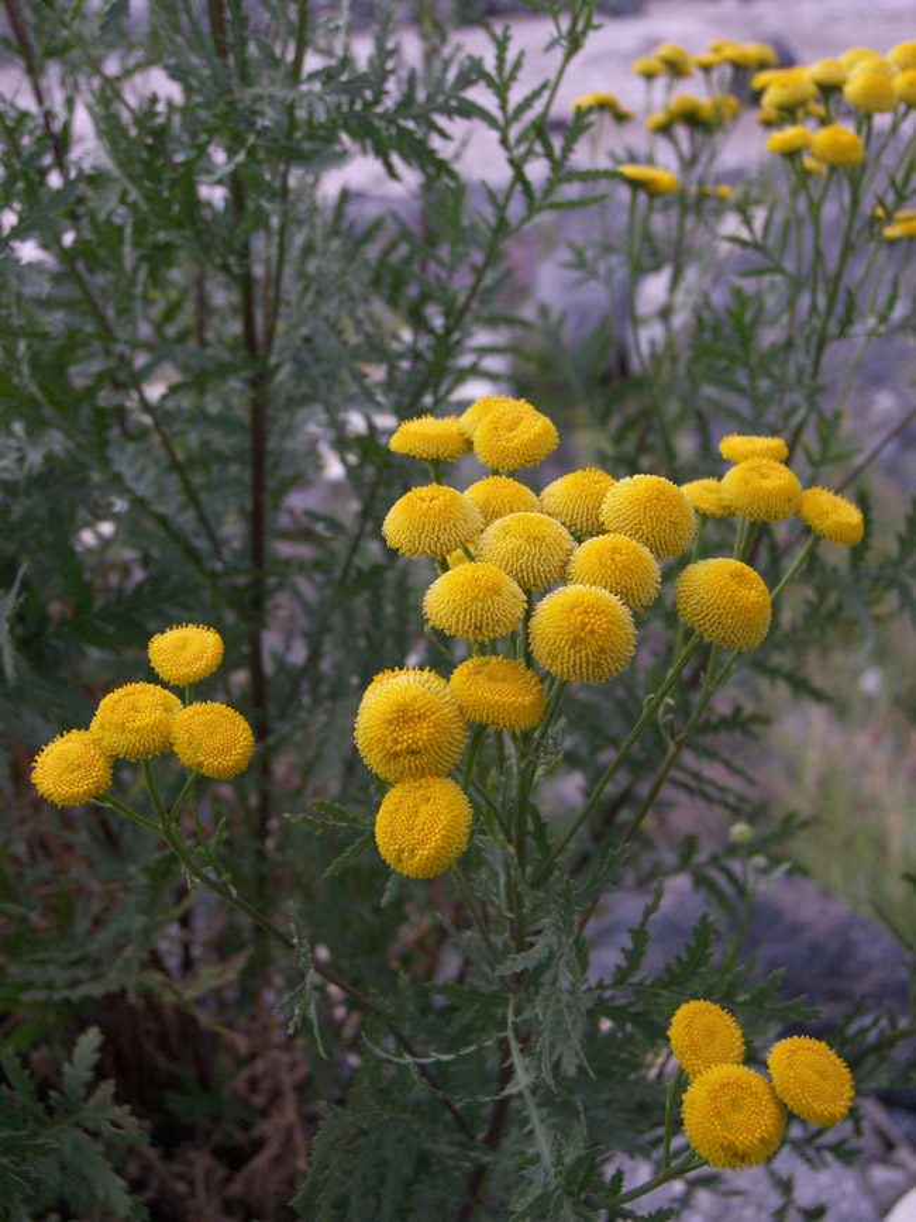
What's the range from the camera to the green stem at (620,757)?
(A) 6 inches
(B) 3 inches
(A)
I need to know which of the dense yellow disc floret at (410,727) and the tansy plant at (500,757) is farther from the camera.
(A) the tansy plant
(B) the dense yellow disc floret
(A)
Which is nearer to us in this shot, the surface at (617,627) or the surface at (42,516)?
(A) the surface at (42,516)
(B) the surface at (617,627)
(B)
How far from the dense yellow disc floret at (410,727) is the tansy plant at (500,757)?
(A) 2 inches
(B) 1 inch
(B)
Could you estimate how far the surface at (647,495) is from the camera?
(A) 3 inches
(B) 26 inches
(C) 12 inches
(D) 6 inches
(D)
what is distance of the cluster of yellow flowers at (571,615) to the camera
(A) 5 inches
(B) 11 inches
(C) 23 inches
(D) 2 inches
(A)
